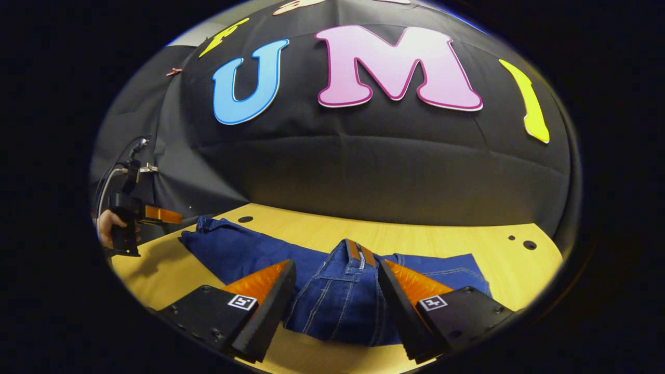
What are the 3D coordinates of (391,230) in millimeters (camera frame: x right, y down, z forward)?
(149, 115, 401)

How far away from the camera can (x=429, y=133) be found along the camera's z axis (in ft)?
0.938

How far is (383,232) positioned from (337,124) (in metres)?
0.315

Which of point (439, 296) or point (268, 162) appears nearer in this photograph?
point (439, 296)

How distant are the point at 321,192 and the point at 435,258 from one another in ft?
1.122

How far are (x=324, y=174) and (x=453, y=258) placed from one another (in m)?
0.368

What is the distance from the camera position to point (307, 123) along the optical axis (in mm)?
371

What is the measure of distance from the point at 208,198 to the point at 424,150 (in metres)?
0.818

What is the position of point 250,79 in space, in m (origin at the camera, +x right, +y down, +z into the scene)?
(-0.248, -0.377, 0.340)

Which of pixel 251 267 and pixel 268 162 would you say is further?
pixel 268 162

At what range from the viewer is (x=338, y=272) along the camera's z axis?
220 mm

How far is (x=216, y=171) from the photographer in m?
0.574

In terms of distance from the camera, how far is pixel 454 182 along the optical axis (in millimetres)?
310

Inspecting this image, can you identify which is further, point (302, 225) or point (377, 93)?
point (302, 225)

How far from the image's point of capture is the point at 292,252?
299mm

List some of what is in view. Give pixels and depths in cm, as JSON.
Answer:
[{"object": "jeans", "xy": [338, 296], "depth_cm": 16.9}]

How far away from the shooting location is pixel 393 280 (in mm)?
103

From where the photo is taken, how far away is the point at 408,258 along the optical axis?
248 mm
